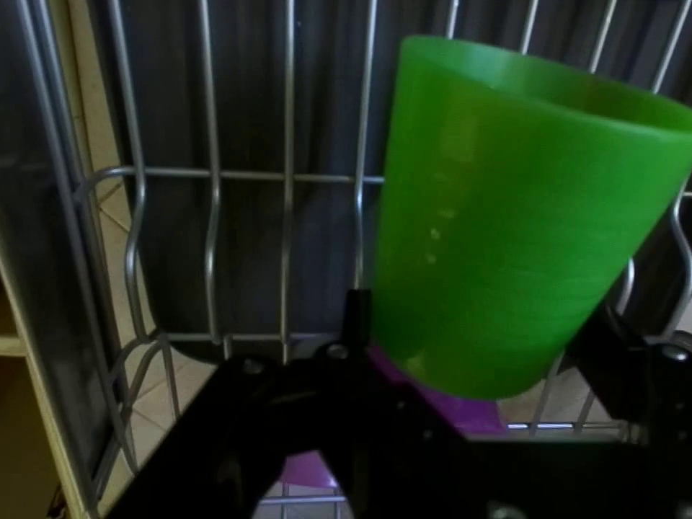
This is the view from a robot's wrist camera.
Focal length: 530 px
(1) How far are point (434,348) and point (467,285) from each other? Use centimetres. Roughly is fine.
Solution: about 2 centimetres
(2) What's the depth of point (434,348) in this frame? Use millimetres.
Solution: about 133 millimetres
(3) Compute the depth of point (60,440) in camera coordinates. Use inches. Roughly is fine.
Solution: about 8 inches
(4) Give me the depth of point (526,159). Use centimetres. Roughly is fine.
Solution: about 10 centimetres
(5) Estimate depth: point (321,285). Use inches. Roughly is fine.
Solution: about 11 inches
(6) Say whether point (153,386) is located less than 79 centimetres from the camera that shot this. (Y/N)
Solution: Y
